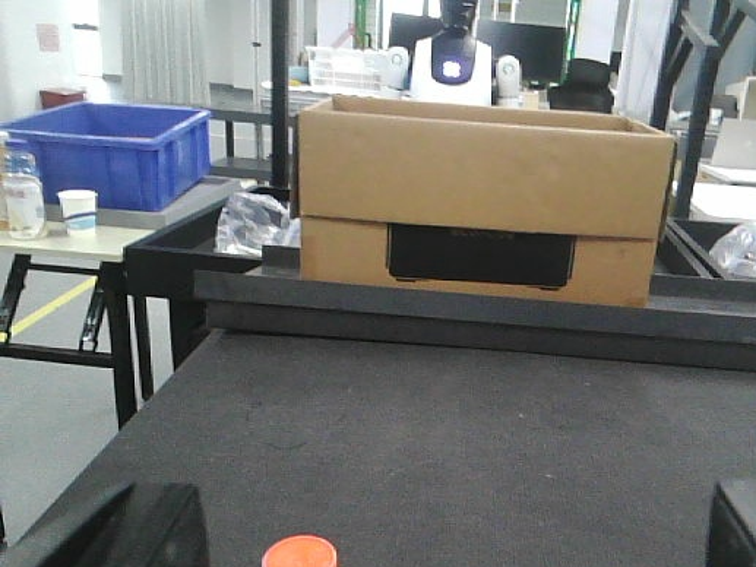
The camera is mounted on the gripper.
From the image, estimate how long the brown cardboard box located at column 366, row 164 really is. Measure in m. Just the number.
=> 0.452
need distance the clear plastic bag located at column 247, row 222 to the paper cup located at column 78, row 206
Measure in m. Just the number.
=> 0.320
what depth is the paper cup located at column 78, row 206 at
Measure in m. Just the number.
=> 1.396
